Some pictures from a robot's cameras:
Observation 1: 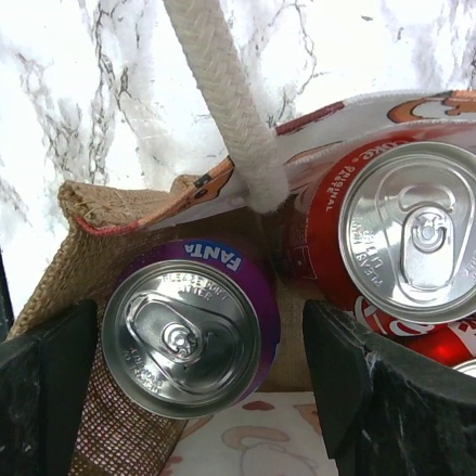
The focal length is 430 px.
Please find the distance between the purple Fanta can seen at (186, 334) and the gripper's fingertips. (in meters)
0.015 metres
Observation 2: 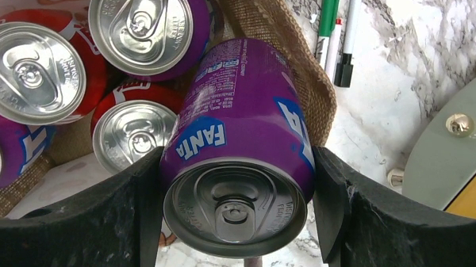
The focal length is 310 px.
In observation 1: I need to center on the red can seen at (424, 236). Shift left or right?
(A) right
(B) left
A
